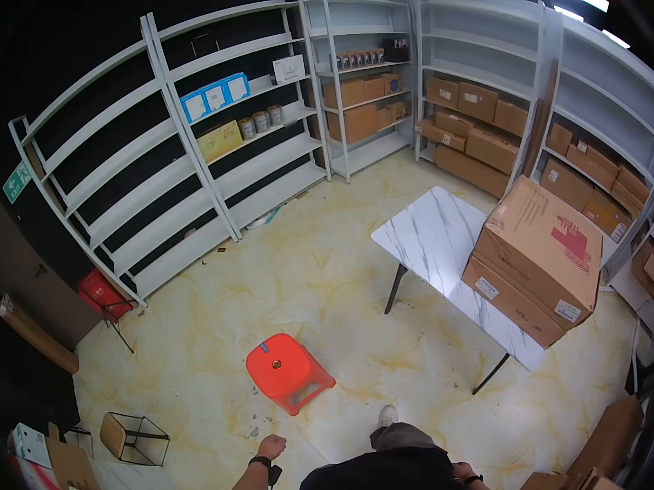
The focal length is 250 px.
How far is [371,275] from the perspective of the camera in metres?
1.957

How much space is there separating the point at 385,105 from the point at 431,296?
2245 millimetres

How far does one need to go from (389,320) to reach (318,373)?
2.076 ft

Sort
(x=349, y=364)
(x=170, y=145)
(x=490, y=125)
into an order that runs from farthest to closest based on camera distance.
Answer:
(x=490, y=125)
(x=170, y=145)
(x=349, y=364)

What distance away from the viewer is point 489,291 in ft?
2.796

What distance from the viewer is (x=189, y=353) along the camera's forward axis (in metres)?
1.637

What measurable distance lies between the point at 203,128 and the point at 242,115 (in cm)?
35.1

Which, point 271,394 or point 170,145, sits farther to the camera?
point 170,145

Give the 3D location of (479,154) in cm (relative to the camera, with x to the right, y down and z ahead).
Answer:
(157.1, -94.0, 212.9)

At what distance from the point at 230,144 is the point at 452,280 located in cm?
180.8

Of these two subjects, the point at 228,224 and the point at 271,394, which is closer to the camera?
the point at 271,394

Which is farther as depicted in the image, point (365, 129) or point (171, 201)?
point (365, 129)

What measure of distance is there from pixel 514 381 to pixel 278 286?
74.49 inches

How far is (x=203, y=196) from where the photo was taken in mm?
1999

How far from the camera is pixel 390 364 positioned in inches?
57.67

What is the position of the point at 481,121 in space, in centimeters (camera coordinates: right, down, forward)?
(156.4, -126.3, 198.1)

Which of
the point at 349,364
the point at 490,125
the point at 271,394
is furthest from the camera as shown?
the point at 490,125

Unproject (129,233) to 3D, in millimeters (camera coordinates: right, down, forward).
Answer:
(-1664, -100, 1637)

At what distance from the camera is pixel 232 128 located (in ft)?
5.677

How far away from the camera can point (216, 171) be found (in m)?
1.889

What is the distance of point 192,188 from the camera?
6.424 ft

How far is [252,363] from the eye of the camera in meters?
1.122

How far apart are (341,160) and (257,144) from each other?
38.53 inches
